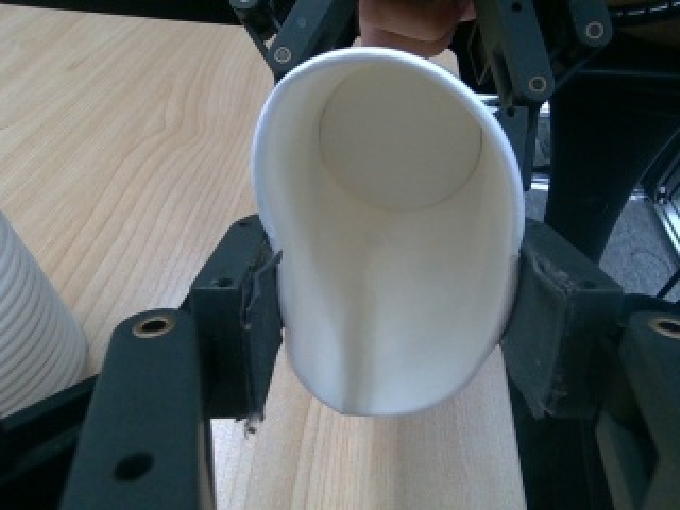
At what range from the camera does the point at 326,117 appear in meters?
0.12

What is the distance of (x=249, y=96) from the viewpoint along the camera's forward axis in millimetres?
373

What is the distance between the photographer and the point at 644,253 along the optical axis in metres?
1.07

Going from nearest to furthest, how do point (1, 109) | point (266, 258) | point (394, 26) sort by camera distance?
point (266, 258) < point (394, 26) < point (1, 109)

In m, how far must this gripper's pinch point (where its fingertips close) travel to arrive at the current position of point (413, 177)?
0.04

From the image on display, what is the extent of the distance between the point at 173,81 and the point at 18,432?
368mm

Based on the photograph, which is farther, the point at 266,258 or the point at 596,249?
the point at 596,249

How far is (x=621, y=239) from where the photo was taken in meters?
1.10

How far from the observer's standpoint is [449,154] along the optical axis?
126 millimetres

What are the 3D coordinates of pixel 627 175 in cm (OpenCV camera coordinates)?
(23.7, -6.6, 36.8)

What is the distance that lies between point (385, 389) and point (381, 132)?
67mm

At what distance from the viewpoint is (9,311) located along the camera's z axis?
16.2 cm

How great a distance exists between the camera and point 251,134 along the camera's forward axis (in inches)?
13.23

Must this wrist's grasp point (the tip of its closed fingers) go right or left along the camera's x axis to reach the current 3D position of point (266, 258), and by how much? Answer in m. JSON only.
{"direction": "left", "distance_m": 0.029}

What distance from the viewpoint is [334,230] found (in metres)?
0.13

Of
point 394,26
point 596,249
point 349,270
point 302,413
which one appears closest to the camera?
point 349,270

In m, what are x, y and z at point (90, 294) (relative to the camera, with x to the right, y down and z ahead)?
(-0.125, 0.020, 0.236)

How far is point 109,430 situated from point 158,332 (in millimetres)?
21

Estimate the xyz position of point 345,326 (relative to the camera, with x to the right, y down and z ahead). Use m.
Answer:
(0.001, 0.018, 0.116)

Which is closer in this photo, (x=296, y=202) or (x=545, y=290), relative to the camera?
(x=545, y=290)

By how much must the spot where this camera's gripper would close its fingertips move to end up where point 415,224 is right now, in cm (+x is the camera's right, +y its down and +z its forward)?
(0.9, -1.1, 2.8)

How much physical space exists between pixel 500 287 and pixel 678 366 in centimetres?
3.7

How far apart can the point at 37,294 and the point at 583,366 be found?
18.4 centimetres

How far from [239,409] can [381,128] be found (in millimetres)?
79

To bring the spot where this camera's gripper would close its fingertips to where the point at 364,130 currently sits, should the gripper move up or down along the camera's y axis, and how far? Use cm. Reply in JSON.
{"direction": "up", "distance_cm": 3.6}

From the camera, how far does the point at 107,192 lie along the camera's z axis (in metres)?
0.29

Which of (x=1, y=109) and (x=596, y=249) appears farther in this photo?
(x=596, y=249)
